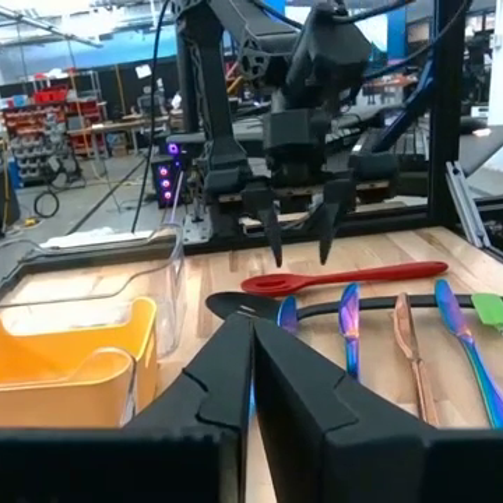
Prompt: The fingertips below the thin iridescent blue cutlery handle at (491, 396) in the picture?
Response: No.

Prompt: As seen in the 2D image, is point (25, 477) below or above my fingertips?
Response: Point (25, 477) appears below the fingertips in the 2D image.

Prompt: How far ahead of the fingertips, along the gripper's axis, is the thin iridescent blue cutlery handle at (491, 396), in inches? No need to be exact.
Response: Looks like 8in.

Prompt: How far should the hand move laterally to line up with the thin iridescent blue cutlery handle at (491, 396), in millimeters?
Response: Probably 216mm to the right.

